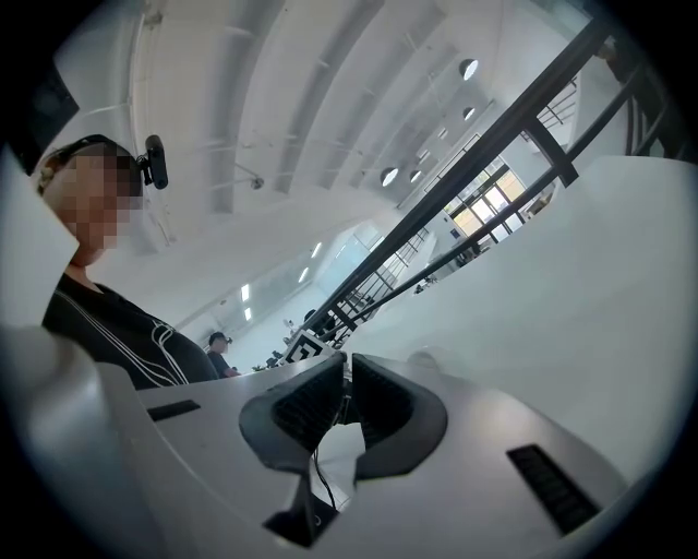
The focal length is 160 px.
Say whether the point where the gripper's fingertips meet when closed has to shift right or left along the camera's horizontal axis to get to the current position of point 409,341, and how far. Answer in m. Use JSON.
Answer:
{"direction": "right", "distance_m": 0.198}

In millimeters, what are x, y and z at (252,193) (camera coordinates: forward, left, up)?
(3196, 2185, 1911)

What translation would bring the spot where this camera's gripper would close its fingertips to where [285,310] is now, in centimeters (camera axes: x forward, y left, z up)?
(600.7, 246.4, -122.5)

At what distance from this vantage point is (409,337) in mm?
498

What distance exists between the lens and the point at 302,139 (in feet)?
9.79

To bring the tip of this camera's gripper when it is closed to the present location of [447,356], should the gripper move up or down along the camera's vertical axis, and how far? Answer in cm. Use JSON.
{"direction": "down", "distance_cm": 11.1}

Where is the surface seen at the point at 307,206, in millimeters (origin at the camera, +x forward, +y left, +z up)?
(4485, 1207, 2059)

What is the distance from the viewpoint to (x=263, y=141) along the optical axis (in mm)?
2437

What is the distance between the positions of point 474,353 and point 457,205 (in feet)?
26.02

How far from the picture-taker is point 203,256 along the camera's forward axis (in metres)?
2.58

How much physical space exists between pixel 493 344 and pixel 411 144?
304.74 inches

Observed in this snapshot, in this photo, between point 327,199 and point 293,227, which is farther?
point 327,199

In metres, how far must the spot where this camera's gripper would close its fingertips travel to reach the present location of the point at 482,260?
0.59

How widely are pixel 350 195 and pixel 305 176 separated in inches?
82.94

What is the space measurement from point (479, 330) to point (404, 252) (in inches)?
242.06

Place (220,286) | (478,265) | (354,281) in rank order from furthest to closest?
(220,286), (354,281), (478,265)

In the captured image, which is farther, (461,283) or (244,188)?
(244,188)

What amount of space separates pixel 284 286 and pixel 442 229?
6.98 m

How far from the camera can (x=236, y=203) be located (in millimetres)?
3002

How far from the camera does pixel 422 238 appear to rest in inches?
251.49

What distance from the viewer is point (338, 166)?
14.827 feet

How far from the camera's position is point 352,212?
5.64m

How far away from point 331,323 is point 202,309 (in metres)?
3.03

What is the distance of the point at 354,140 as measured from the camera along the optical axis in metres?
3.88

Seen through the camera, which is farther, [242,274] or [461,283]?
[242,274]

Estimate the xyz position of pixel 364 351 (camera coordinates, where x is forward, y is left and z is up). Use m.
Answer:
(0.680, -0.070, -0.319)

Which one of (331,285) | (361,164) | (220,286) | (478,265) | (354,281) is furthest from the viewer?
(331,285)
